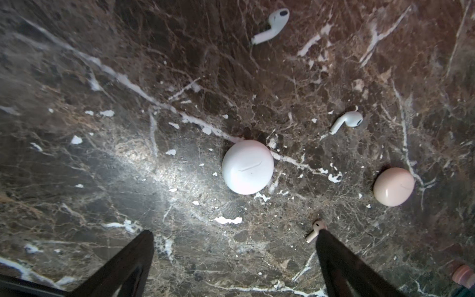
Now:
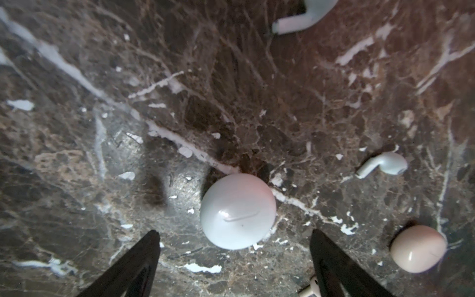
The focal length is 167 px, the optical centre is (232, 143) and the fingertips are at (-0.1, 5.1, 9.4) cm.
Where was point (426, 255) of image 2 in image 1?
[398, 189]
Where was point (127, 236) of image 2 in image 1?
[173, 198]
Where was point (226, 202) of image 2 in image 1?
[238, 158]
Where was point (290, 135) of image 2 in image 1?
[275, 109]
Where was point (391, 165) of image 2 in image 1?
[352, 119]
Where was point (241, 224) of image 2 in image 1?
[251, 172]
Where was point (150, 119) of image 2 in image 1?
[182, 111]
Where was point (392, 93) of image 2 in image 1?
[343, 69]
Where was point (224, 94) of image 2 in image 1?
[227, 88]
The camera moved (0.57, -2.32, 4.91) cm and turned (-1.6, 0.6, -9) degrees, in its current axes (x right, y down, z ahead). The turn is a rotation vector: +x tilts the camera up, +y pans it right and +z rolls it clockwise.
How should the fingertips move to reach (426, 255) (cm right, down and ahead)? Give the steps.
Same point in image 1: (398, 189)
Lens distortion: small, but non-square pixels can throw off triangulation
Depth by eye ≈ 16.4 cm
Right of the camera ≈ 19.1 cm
Down from the camera ≈ 10.3 cm
From the fingertips = (right, down, depth) - fingertips = (19.1, 10.3, 16.4) - (-0.1, 5.1, 9.4) = (19.2, 5.2, 7.0) cm
Would closing now pinch that exact spot? no
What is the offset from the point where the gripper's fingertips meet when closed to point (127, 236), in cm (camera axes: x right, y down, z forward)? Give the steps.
Same point in image 1: (173, 198)
Lens distortion: small
With the camera's turn undone = (173, 198) rotated by (1.6, -0.6, 9) degrees = (164, 183)
Disparity in y = 183 - 236 = -53 px
Pixels from centre = 183 - 143 = 40 px
Depth = (focal length · move down - pixels from centre · move ahead) / disparity = (167 · (-2.32) - 40 · 4.91) / (-53) = (-387.44 - 196.4) / (-53) = -583.84 / (-53) = 11.0 cm
Right of the camera ≈ -6.9 cm
Down from the camera ≈ 5.7 cm
From the fingertips = (right, down, depth) - fingertips = (-6.9, 5.7, 11.0) - (-0.1, 5.1, 9.4) = (-6.8, 0.6, 1.6) cm
Would closing now pinch that exact spot? no
